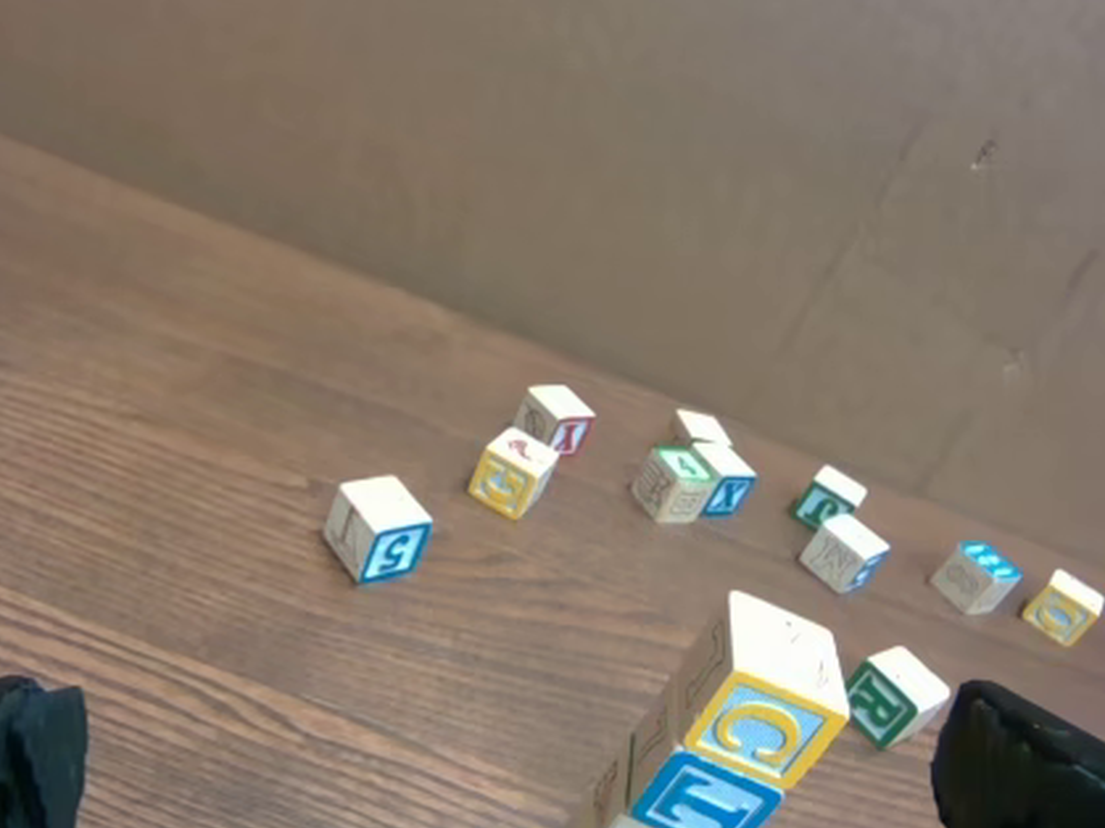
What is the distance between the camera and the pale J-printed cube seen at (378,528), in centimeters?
Roughly 33.8cm from the viewpoint.
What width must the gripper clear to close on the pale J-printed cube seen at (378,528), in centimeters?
Around 3.9cm, I'd say.
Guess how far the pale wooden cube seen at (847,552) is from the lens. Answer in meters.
Somewhere near 0.472m.
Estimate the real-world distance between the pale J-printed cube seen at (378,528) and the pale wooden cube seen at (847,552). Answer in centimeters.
The distance is about 27.9cm.
